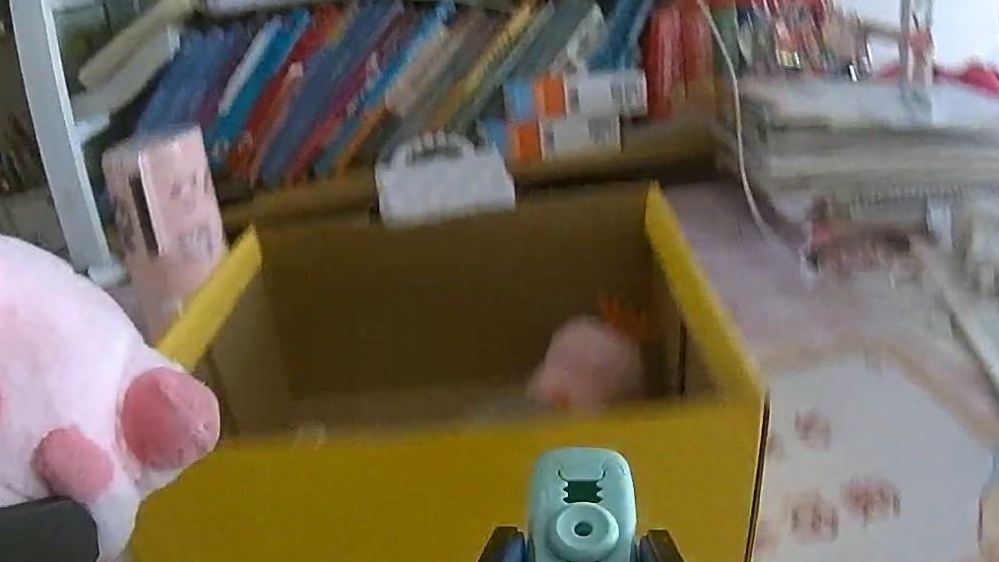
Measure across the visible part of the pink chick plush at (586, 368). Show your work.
True size: about 5.4 cm
Edge pixels: (547, 349), (642, 397)
Apparent size = sqrt((642 - 547)^2 + (397 - 349)^2) = 106 px
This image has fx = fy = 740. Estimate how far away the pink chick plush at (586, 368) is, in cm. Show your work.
Depth = focal length * true size / apparent size = 740 * 5.4 / 106 = 37.7 cm
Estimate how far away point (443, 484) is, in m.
0.23
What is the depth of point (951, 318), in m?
0.49
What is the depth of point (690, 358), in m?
0.32
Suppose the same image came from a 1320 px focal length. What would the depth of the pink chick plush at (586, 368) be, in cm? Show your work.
Depth = focal length * true size / apparent size = 1320 * 5.4 / 106 = 67.2 cm
